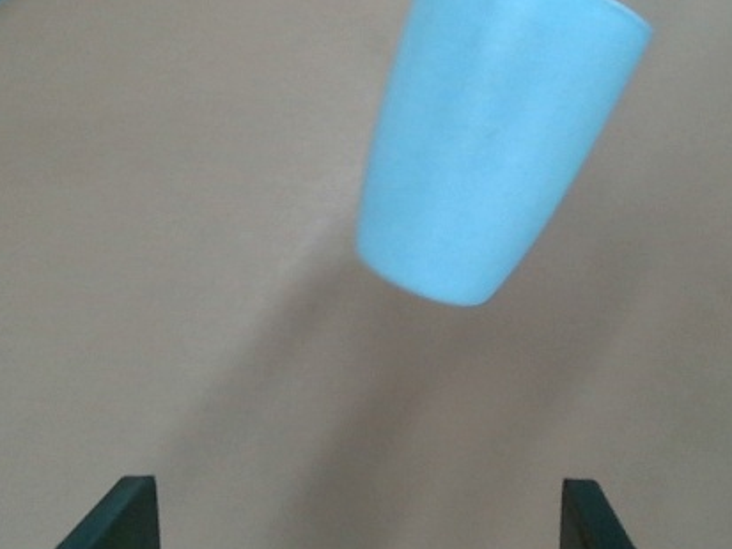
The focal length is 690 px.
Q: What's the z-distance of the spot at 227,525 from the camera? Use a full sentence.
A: As far as I can tell, the spot at 227,525 is 576 millimeters from the camera.
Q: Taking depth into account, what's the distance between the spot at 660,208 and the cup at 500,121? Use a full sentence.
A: Taking depth into account, the spot at 660,208 and the cup at 500,121 are 505 millimeters apart.
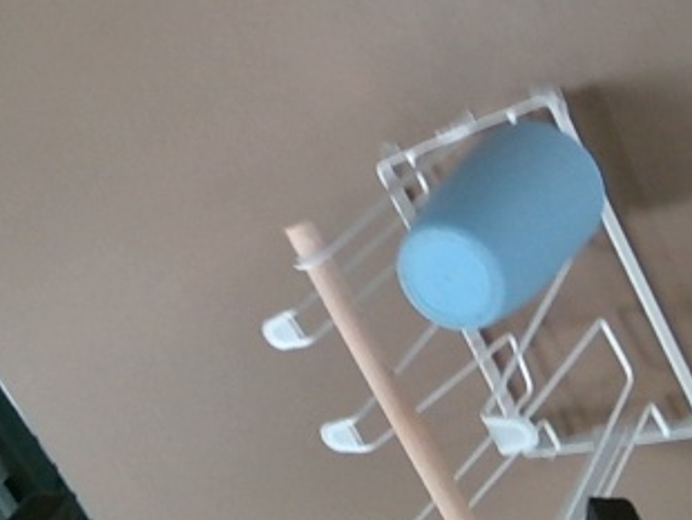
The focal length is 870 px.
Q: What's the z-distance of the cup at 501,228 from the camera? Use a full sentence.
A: As far as I can tell, the cup at 501,228 is 369 millimeters from the camera.
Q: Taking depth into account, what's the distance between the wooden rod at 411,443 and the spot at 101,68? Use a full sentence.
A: Taking depth into account, the wooden rod at 411,443 and the spot at 101,68 are 414 millimeters apart.
